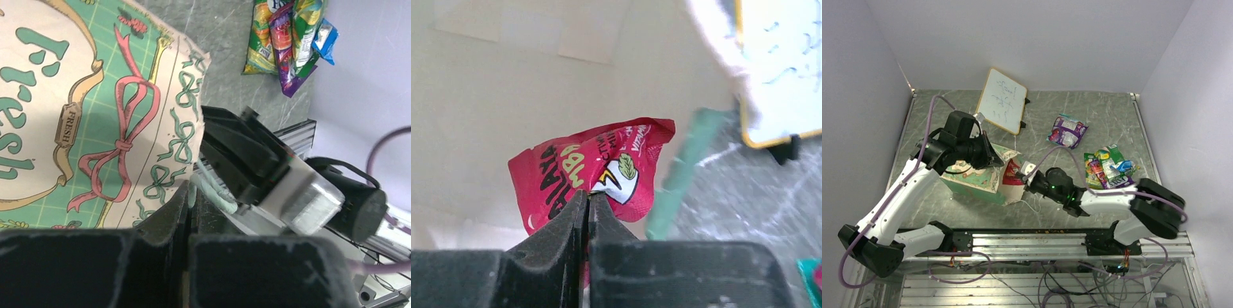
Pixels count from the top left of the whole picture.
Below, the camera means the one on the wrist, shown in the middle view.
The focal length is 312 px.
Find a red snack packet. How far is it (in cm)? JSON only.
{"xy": [585, 167], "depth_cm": 15.1}
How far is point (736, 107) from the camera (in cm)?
41.3
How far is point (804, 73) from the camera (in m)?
0.373
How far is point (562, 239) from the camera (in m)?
0.088
